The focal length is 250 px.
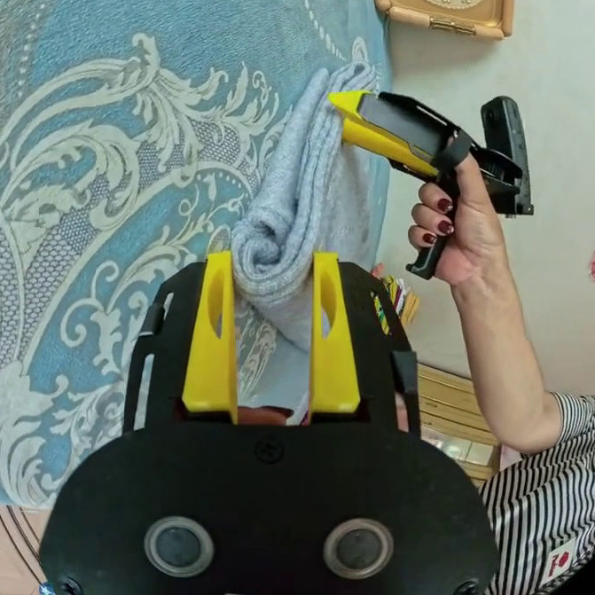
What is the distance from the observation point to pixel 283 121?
22.7 centimetres

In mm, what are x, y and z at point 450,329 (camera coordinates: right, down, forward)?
(1107, 255, 1641)

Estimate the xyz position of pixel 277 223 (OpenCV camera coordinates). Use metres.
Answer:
(-0.018, -0.066, 0.217)

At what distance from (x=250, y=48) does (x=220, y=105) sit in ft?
0.228

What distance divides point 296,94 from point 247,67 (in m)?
0.094

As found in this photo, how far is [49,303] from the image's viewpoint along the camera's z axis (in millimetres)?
93

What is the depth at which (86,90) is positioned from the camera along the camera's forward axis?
6.5cm

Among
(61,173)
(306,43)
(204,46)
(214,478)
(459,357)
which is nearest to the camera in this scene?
(214,478)

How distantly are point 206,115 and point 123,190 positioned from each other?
0.277ft

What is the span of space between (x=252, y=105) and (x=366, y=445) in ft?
0.805

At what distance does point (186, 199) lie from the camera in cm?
15.9

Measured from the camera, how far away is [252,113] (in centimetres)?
18.1

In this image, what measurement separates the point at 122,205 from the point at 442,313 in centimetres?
179.9

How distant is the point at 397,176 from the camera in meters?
0.933

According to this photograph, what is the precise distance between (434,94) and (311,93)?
743 mm

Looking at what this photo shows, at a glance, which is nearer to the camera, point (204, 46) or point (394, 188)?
point (204, 46)

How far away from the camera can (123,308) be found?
0.142 metres

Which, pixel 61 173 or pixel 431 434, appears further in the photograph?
pixel 431 434

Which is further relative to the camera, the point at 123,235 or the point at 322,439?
the point at 123,235

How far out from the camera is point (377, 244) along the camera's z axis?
1.197 metres

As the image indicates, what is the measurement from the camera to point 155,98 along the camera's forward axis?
0.102 metres

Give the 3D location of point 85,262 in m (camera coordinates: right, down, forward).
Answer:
(-0.119, -0.016, 0.107)

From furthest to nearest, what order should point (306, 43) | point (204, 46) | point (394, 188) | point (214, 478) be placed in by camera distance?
point (394, 188), point (306, 43), point (204, 46), point (214, 478)
